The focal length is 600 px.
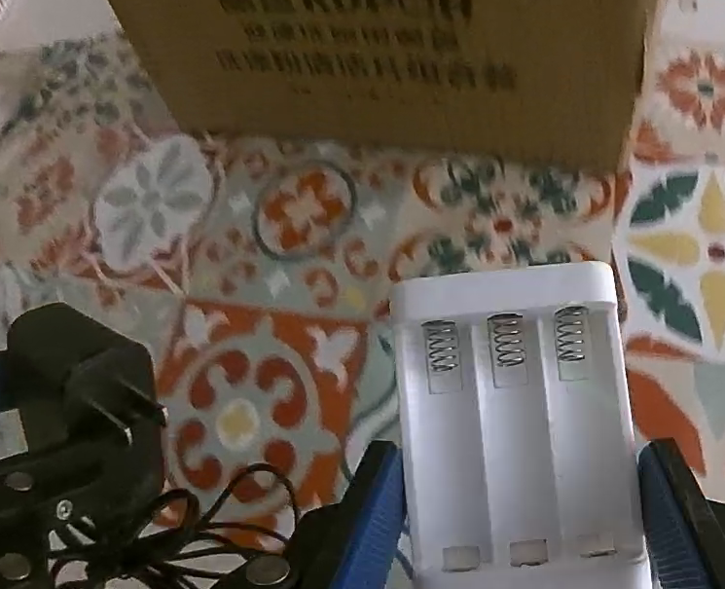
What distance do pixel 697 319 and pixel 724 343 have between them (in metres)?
0.015

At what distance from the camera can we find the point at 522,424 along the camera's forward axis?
115 mm

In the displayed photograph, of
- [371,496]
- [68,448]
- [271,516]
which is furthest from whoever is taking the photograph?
[271,516]

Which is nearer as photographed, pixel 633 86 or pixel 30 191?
pixel 633 86

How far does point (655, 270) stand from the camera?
8.73 inches

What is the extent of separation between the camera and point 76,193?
32.6 cm

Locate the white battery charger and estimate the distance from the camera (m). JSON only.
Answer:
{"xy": [526, 450], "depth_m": 0.113}

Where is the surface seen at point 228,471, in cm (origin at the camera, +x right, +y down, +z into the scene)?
(-5.6, 6.9, 23.0)

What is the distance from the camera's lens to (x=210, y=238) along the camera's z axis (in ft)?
0.929

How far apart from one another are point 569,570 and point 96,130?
361 mm

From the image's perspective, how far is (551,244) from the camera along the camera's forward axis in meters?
0.238

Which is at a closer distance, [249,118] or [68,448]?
[68,448]

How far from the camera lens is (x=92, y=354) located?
5.46 inches

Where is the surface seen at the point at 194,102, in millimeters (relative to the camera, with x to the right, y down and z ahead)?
(-90, -96, 290)

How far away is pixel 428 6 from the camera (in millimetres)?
192

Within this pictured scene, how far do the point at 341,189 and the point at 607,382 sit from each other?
0.187m

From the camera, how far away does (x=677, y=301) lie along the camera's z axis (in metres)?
0.214

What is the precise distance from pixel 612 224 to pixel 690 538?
18.5cm
